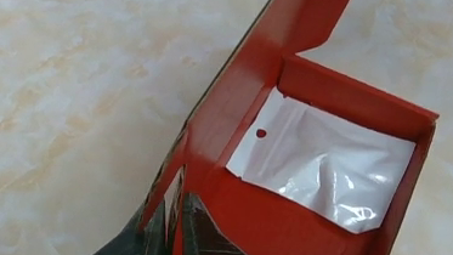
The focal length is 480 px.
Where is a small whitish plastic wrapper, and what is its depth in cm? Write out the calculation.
Position in the image: (323, 162)
Opposite edges: (250, 128), (393, 192)
Apparent size = sqrt((393 - 250)**2 + (192 - 128)**2) = 157 px
Real size ~ 7.8 cm
Depth = focal length * real size / apparent size = 480 * 7.8 / 157 = 23.8 cm
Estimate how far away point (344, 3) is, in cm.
20.6
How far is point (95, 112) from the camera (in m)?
0.247
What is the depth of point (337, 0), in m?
0.204
